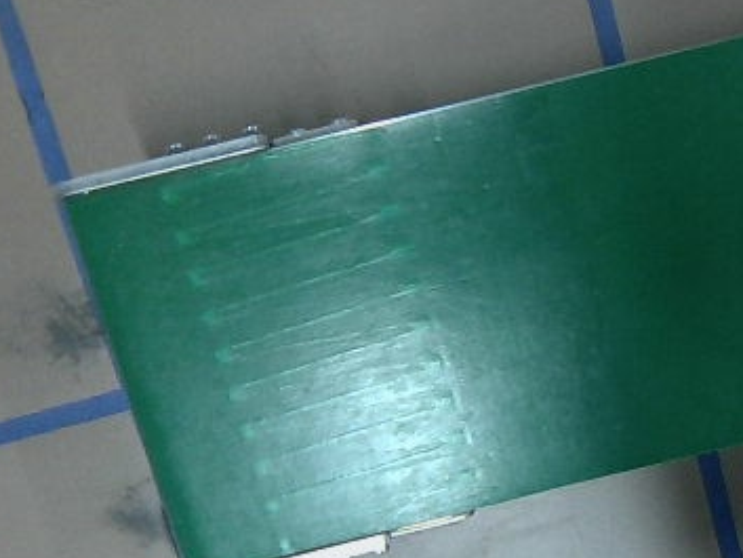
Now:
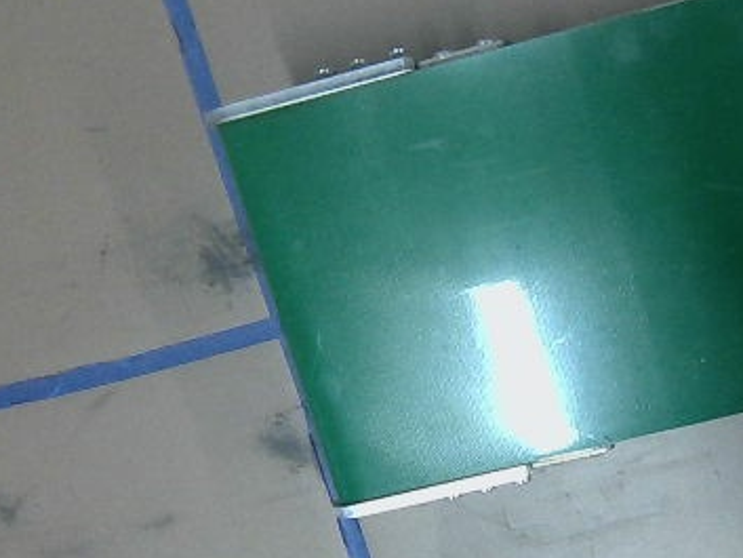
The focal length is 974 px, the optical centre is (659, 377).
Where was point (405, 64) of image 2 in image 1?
[258, 141]
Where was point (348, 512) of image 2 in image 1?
out of view
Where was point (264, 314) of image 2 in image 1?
[114, 385]
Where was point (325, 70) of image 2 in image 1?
[177, 145]
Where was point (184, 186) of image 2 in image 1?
[30, 256]
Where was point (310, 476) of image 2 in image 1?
[162, 551]
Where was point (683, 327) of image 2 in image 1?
[539, 395]
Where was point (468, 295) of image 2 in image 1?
[324, 366]
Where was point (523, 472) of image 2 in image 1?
[381, 541]
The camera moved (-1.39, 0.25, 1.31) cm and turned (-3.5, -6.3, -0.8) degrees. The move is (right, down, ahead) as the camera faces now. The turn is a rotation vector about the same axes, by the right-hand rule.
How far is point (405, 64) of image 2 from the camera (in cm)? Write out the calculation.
Same point in image 1: (258, 141)
Lens distortion: small
Corrected for the turn = (258, 141) rotated by (3.5, 6.3, 0.8) degrees = (376, 82)
Shift in x = 376 - 405 = -29 px
Pixels from centre = 376 - 659 = -283 px
Depth = (focal length * move right - pixels from centre * move ahead) / shift = (974 * (-1.39) - (-283) * 1.31) / (-29) = (-1353.86 - (-370.73)) / (-29) = -983.13 / (-29) = 33.9 cm
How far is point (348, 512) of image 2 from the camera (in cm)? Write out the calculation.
Same point in image 1: out of view, so can't triangulate
Depth by eye: about 38.6 cm
